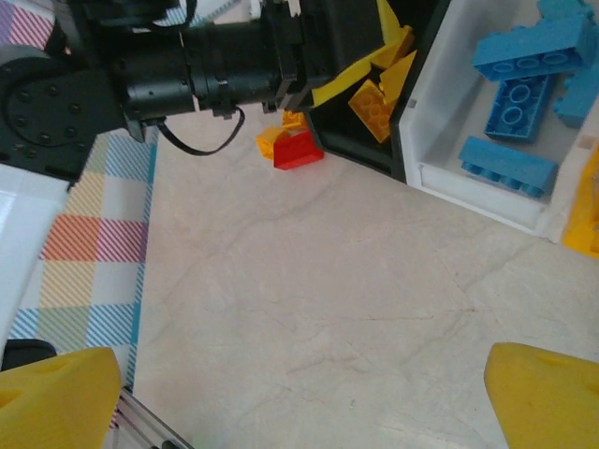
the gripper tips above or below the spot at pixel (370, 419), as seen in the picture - above
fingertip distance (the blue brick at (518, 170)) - 236 millimetres
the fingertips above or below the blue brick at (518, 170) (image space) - below
